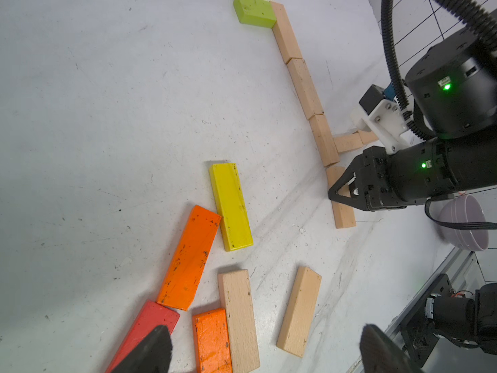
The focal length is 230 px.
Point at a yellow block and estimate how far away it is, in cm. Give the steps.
Location: (225, 180)
Endpoints: (222, 164), (239, 248)
Size in the image = √((239 - 222)² + (248 - 164)²) = 86 px
Actual size ≈ 8.7 cm
Depth = focal length × actual size / size in the image = 230 × 8.7 / 86 = 23.3 cm
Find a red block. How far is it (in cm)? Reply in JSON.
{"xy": [155, 315], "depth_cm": 18.9}
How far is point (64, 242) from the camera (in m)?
0.18
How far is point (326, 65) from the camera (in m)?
0.42
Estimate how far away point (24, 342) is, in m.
0.16
